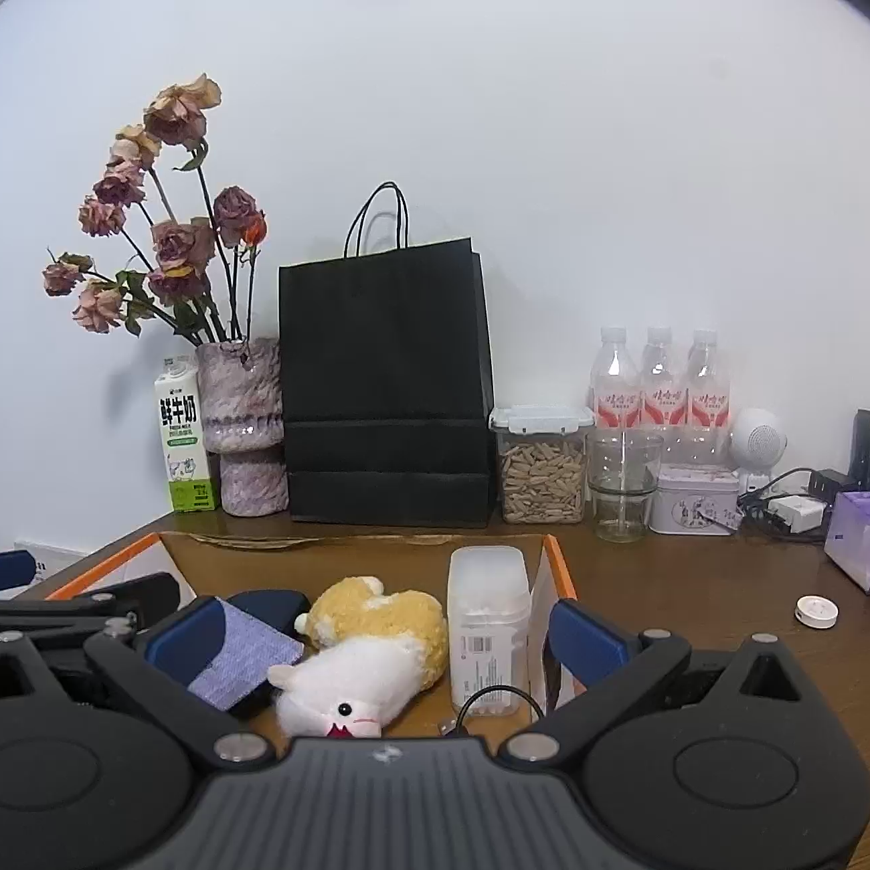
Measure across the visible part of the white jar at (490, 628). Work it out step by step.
Actual span ≈ 4.2 cm
Endpoints: (448, 628), (528, 628)
Apparent span = 528 − 448 = 80 px
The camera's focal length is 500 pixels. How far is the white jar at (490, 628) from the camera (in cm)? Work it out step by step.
Depth = focal length × actual span / apparent span = 500 × 4.2 / 80 = 26.2 cm
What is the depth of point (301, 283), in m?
0.58
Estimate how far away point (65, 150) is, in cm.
74.9
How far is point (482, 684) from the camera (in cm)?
25.5
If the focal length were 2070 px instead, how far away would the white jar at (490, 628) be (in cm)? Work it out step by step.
Depth = focal length × actual span / apparent span = 2070 × 4.2 / 80 = 108.7 cm
